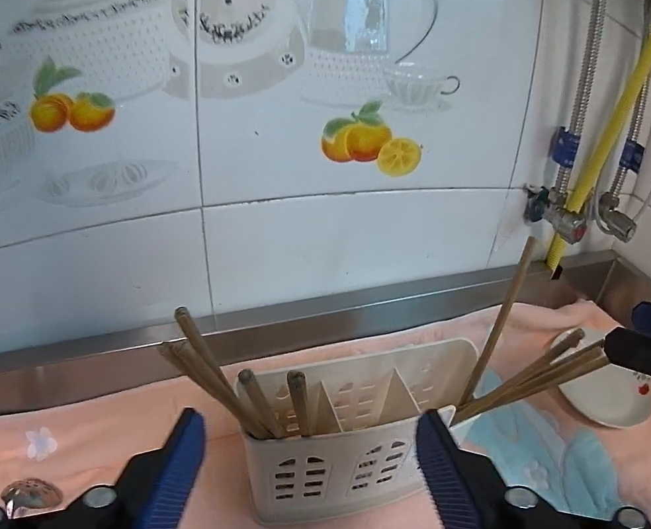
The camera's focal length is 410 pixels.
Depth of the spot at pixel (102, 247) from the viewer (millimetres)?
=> roughly 299 mm
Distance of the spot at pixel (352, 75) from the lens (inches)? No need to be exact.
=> roughly 12 in
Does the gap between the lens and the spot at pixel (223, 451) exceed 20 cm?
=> yep
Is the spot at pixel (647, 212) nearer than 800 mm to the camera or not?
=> yep
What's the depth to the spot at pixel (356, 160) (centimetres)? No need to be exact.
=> roughly 35 cm
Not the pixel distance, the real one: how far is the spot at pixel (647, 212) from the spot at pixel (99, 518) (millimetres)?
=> roughly 749 mm
